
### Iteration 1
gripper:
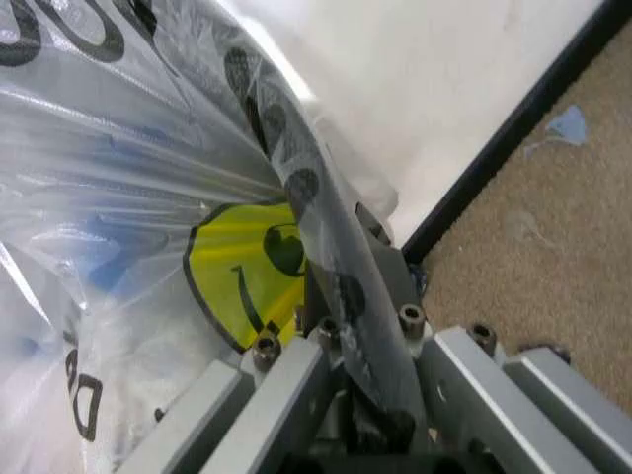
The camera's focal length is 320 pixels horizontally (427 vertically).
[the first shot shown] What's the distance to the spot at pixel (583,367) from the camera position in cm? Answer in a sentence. The depth of the spot at pixel (583,367) is 37.4 cm.
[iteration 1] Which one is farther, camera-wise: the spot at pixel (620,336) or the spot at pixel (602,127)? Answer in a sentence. Of the spot at pixel (620,336) and the spot at pixel (602,127), the more remote from the camera is the spot at pixel (602,127).

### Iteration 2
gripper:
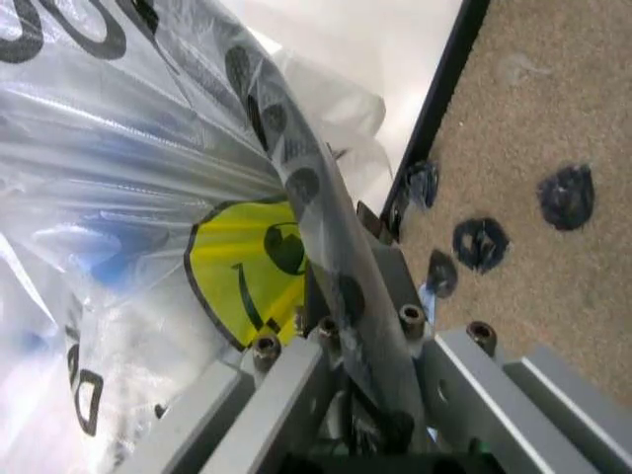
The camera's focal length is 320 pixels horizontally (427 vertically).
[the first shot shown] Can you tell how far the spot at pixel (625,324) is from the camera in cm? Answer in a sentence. The camera sees the spot at pixel (625,324) at a depth of 35.8 cm.

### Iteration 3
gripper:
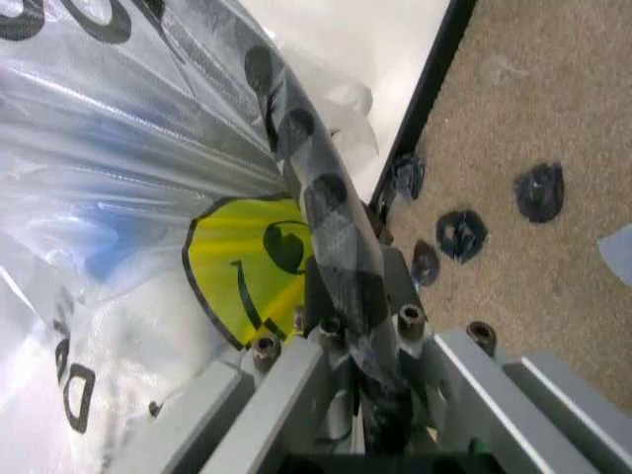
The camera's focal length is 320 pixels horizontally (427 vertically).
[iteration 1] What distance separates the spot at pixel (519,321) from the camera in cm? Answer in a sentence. The spot at pixel (519,321) lies at roughly 43.4 cm from the camera.

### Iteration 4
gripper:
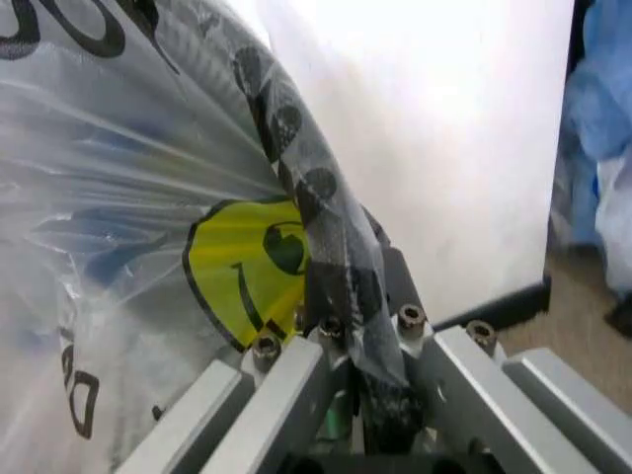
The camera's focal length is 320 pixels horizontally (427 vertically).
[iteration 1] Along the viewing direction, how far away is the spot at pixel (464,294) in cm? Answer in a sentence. The spot at pixel (464,294) has a depth from the camera of 50.0 cm.
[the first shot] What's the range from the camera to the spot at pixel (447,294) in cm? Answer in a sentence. Along the camera's viewing axis, the spot at pixel (447,294) is 51.9 cm out.
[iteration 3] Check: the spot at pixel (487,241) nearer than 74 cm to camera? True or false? True.
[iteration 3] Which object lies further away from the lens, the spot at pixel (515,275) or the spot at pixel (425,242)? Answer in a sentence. Looking at the spot at pixel (515,275) and the spot at pixel (425,242), the one further back is the spot at pixel (425,242).
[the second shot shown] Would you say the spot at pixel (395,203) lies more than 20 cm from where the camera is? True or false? True.
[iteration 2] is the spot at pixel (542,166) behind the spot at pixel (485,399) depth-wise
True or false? True.
